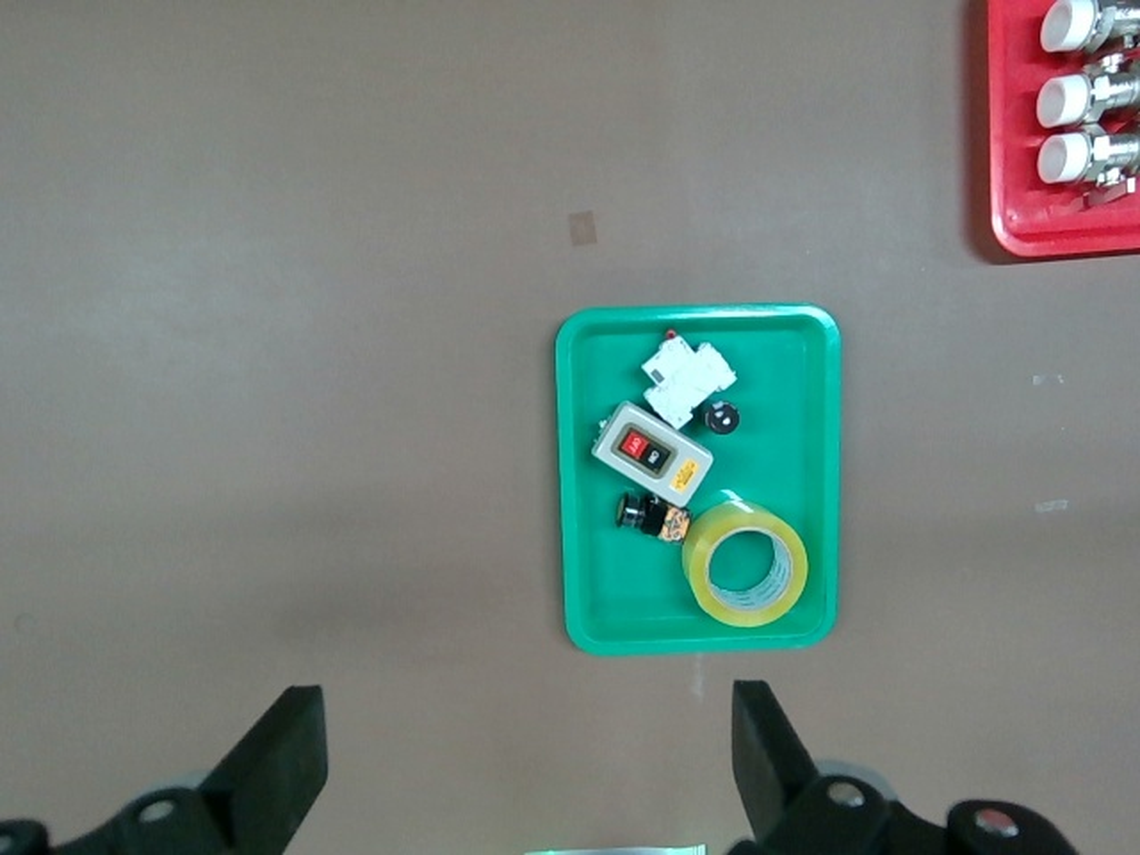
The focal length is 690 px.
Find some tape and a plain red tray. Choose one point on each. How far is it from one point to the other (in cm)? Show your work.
Tape: at (754, 606), depth ≈ 65.0 cm
Plain red tray: at (1039, 218), depth ≈ 64.5 cm
Gap in the image plane ≈ 45.4 cm
Depth gap = 65.0 - 64.5 = 0.5 cm
Total distance = √(gap in the image plane² + depth gap²) = √(45.4² + 0.5²) = 45.4 cm
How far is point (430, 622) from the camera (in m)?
0.688
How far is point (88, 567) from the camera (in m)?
0.678
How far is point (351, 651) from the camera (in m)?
0.691
